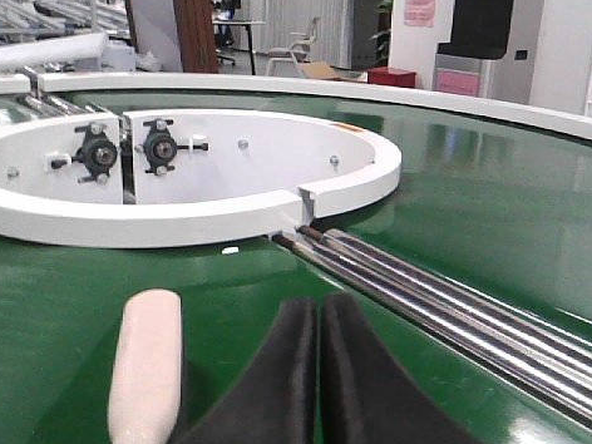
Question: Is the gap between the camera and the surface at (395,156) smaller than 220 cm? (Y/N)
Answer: Y

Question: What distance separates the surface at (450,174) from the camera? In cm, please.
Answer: 97.1 cm

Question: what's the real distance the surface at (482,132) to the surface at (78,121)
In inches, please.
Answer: 31.4 in

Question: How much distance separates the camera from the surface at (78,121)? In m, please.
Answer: 1.033 m

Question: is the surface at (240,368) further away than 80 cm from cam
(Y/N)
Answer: N

